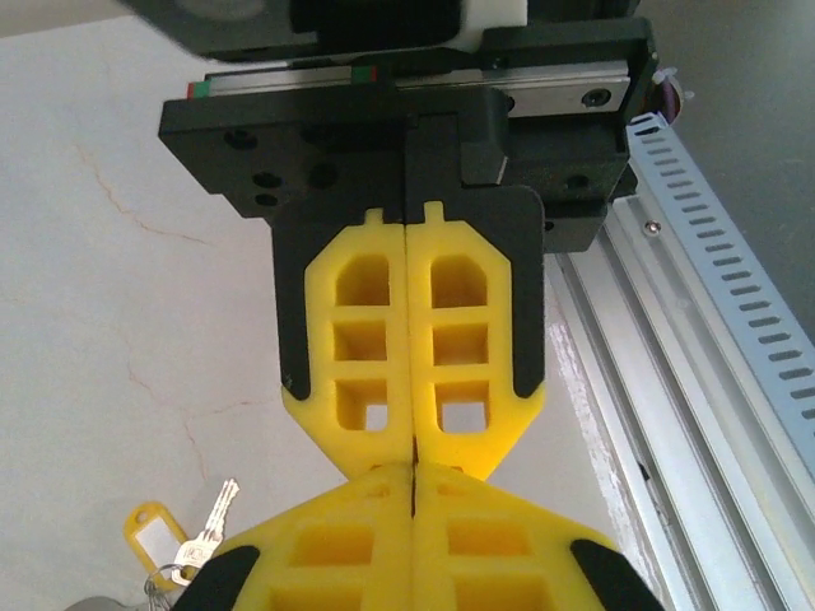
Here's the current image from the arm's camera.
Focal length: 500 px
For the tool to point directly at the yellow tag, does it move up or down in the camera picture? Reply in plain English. Go down.
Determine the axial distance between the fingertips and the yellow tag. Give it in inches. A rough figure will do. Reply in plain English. About 4 in, forward only.
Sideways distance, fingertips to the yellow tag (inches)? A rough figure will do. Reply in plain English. It's 5 in to the left.
